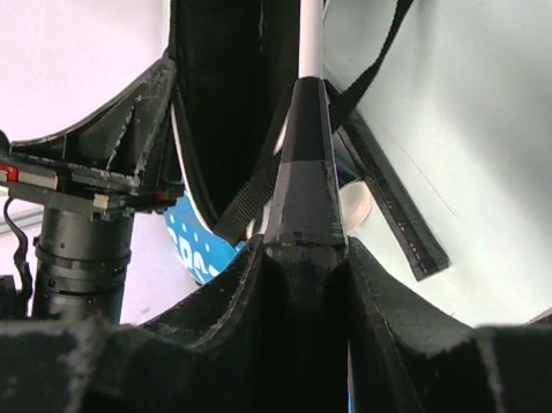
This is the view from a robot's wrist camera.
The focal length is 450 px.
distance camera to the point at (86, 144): 29.3 centimeters
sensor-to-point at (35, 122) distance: 85.5 centimeters
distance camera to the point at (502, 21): 27.2 centimeters
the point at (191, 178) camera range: 29.6 centimeters
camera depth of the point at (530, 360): 3.0 centimeters
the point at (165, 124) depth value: 28.5 centimeters
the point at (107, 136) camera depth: 29.1 centimeters
